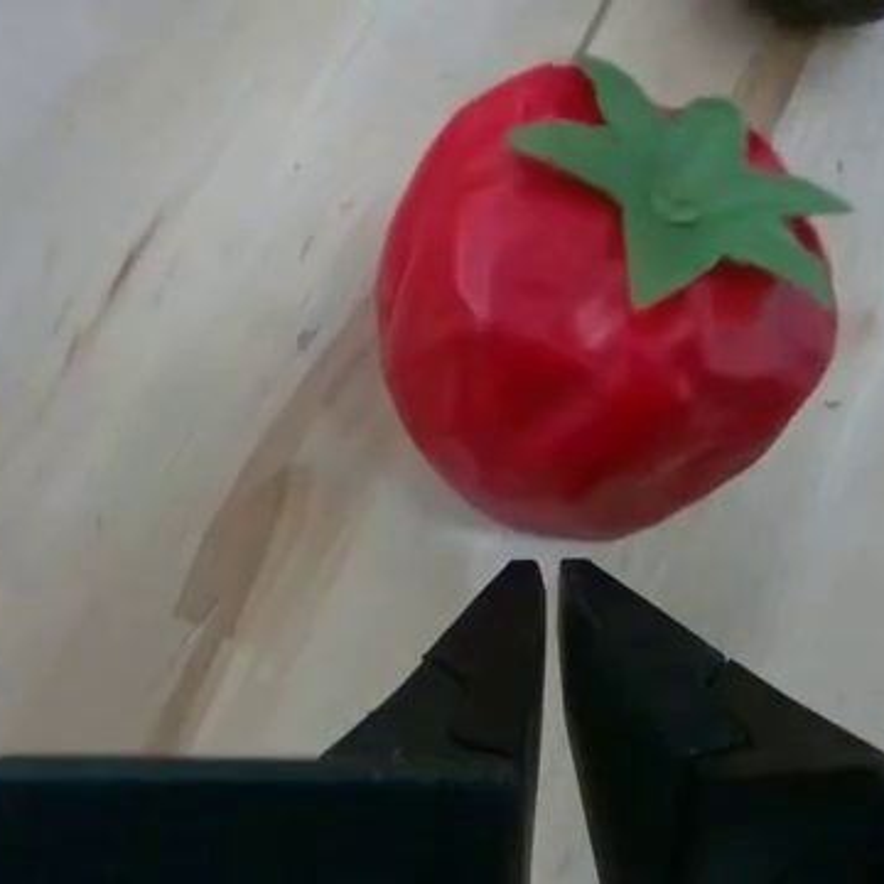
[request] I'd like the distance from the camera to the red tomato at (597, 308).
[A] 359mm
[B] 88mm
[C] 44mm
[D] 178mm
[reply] B
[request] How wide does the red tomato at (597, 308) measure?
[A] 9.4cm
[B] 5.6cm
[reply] B
